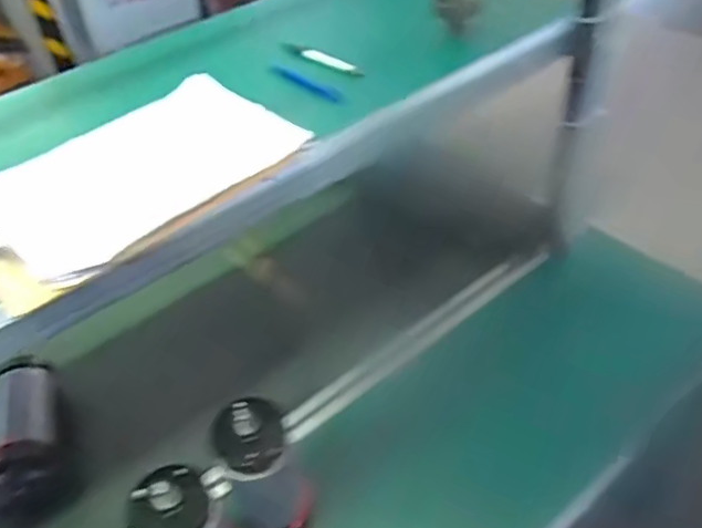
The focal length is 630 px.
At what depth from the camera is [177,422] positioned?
47.15 inches

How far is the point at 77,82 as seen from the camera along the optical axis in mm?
1163

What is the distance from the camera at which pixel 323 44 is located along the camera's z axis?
1.201 metres

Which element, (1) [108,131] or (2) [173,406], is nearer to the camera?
(1) [108,131]

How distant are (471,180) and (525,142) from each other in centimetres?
12.2

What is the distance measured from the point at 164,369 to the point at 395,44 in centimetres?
73.6

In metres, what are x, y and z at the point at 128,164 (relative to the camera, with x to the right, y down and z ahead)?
(-0.264, -0.118, 0.754)

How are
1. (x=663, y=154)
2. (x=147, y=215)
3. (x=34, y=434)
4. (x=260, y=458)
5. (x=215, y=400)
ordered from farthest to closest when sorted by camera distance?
(x=215, y=400) → (x=663, y=154) → (x=34, y=434) → (x=147, y=215) → (x=260, y=458)

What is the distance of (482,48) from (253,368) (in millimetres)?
719

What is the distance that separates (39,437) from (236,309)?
1.353 ft

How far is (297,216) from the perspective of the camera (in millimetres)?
1181

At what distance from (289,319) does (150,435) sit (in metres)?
0.338

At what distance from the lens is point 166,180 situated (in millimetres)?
756

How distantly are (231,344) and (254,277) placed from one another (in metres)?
0.144

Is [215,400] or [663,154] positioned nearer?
[663,154]

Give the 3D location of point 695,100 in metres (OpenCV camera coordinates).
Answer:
(0.543, -0.258, 1.001)

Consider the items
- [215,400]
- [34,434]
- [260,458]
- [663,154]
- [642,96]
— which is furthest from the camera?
[215,400]

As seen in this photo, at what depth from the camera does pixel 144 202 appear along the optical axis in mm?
751

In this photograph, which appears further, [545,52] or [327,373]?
[327,373]

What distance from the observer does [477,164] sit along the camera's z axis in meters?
1.102

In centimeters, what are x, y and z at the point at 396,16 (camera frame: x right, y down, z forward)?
(7.9, -43.4, 111.1)

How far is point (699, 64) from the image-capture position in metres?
0.931

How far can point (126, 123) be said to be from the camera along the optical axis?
760 millimetres
